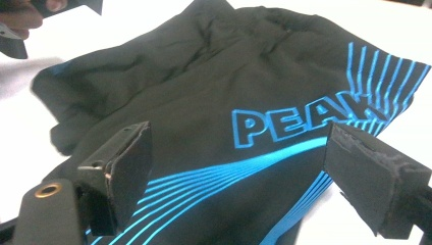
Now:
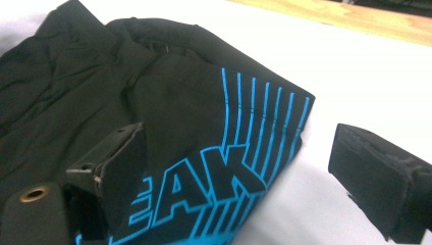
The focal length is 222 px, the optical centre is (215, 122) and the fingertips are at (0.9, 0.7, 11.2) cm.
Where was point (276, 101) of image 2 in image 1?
[396, 68]
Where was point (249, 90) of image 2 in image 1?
[370, 59]
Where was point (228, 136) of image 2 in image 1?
[355, 88]
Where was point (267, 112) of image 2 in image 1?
[385, 76]
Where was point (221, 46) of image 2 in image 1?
[339, 31]
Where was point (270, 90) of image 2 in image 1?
[391, 60]
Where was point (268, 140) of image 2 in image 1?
[383, 96]
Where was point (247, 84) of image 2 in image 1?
[369, 55]
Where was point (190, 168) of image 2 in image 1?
[329, 103]
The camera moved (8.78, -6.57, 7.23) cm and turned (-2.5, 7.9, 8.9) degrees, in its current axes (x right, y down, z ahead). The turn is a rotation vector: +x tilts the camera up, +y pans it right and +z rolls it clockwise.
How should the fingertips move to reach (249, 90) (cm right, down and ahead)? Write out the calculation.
Same point in image 1: (370, 59)
Lens distortion: small
Corrected for the turn = (370, 59) rotated by (2.5, -7.9, -8.9) degrees = (319, 34)
Parallax in x = 319 − 249 = 70 px
Pixels from centre = 319 − 215 = 104 px
Depth = (focal length × move right − pixels from centre × move ahead) ÷ parallax = (222 × 8.78 − 104 × 7.23) ÷ 70 = (1949.16 − 751.92) ÷ 70 = 1197.24 ÷ 70 = 17.1 cm
Right of the camera = (x − centre x) × depth ÷ focal length = (249 − 215) × 17.1 ÷ 222 = 2.6 cm
Down from the camera = (y − centre y) × depth ÷ focal length = (90 − 122) × 17.1 ÷ 222 = -2.5 cm
From the fingertips = (right, down, depth) − fingertips = (2.6, -2.5, 17.1) − (0.9, 0.7, 11.2) = (1.7, -3.2, 5.9) cm
Between the fingers? no
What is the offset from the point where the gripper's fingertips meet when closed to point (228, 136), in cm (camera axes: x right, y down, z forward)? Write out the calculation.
Same point in image 1: (355, 88)
Lens distortion: small
Corrected for the turn = (355, 88) rotated by (2.5, -7.9, -8.9) degrees = (310, 63)
Parallax in x = 310 − 228 = 82 px
Pixels from centre = 310 − 215 = 95 px
Depth = (focal length × move right − pixels from centre × move ahead) ÷ parallax = (222 × 8.78 − 95 × 7.23) ÷ 82 = (1949.16 − 686.85) ÷ 82 = 1262.31 ÷ 82 = 15.4 cm
Right of the camera = (x − centre x) × depth ÷ focal length = (228 − 215) × 15.4 ÷ 222 = 0.9 cm
Down from the camera = (y − centre y) × depth ÷ focal length = (136 − 122) × 15.4 ÷ 222 = 1.0 cm
From the fingertips = (right, down, depth) − fingertips = (0.9, 1.0, 15.4) − (0.9, 0.7, 11.2) = (0.0, 0.3, 4.2) cm
Between the fingers? no
